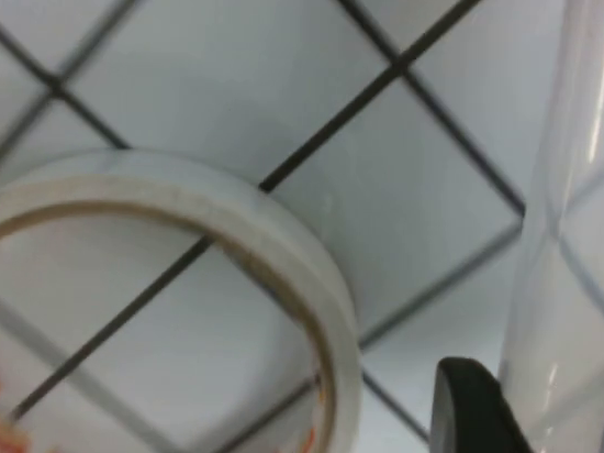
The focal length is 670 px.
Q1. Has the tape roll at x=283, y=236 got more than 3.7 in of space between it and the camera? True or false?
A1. true

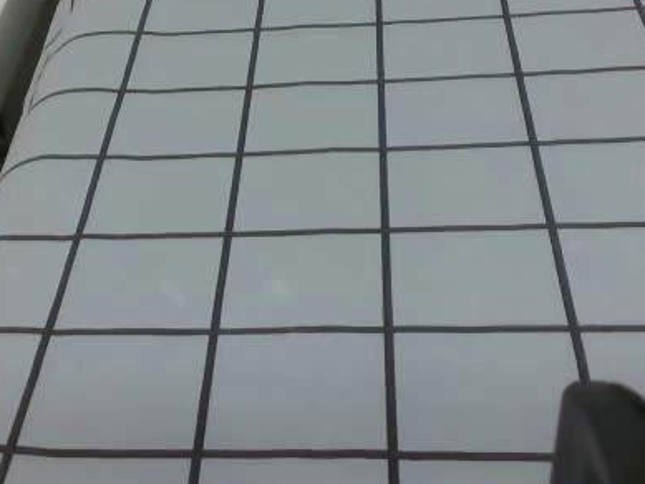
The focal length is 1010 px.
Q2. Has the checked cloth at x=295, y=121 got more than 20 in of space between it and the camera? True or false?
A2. false

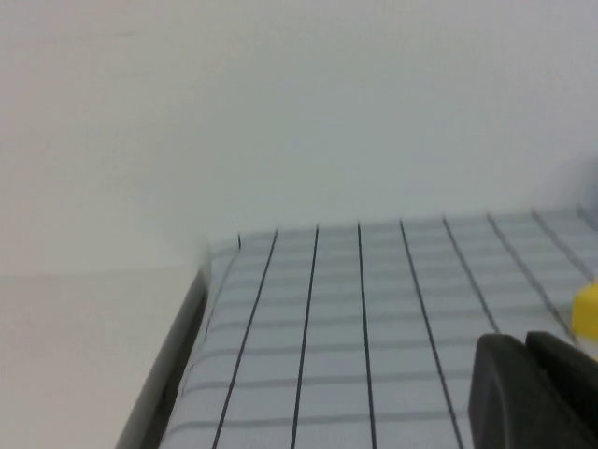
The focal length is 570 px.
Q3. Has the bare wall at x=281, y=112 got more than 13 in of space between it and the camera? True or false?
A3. true

